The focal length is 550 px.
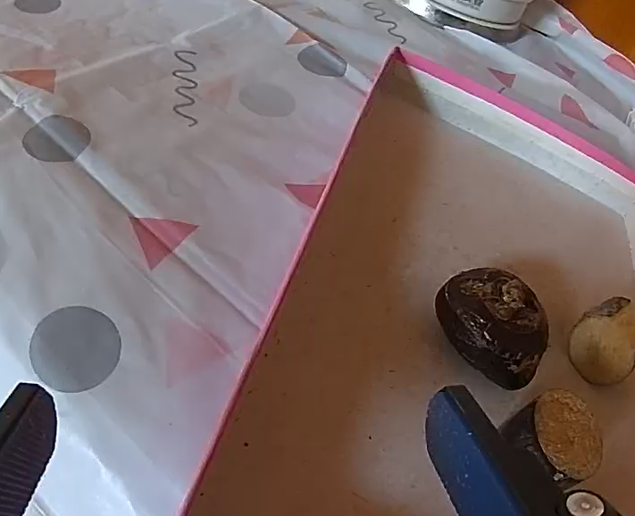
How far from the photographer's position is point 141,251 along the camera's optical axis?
190 mm

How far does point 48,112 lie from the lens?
0.722 feet

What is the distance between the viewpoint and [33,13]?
27.0 cm

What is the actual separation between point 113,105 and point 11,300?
0.369ft

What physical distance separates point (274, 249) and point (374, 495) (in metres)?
0.099

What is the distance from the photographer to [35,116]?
0.706ft

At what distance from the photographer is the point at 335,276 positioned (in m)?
0.209

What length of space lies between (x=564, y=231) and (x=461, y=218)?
71 millimetres

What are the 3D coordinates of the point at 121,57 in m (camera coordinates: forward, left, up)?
(0.264, 0.102, 0.107)

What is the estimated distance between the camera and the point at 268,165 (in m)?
0.242

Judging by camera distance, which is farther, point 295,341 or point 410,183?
point 410,183

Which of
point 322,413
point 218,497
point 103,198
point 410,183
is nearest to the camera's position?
point 218,497

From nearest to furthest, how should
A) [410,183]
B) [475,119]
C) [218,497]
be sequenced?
1. [218,497]
2. [410,183]
3. [475,119]

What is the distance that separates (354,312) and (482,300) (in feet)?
0.156

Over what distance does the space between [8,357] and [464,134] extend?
25.9 cm

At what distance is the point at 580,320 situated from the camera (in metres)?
0.216

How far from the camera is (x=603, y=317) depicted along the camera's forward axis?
0.205 meters

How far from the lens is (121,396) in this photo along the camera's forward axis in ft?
0.516

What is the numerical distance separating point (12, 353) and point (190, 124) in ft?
0.442

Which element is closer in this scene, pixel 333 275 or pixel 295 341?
pixel 295 341

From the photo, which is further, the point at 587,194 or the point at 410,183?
the point at 587,194

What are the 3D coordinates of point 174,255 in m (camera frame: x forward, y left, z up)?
(0.194, 0.052, 0.001)

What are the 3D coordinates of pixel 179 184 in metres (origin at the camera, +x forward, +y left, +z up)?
(0.217, 0.056, 0.030)
